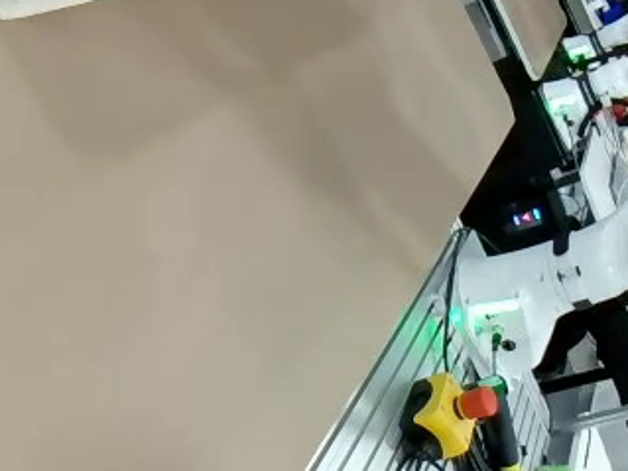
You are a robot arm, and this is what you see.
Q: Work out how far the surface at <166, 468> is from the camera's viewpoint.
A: approx. 34.5 cm
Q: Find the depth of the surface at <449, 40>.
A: approx. 96.5 cm
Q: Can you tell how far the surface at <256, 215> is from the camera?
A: approx. 47.8 cm
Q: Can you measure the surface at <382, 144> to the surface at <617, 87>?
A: approx. 155.8 cm
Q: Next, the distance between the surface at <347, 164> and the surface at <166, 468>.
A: approx. 33.0 cm
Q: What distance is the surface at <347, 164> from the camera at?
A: approx. 60.3 cm
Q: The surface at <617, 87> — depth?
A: approx. 194.8 cm
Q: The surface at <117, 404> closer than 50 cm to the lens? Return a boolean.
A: true
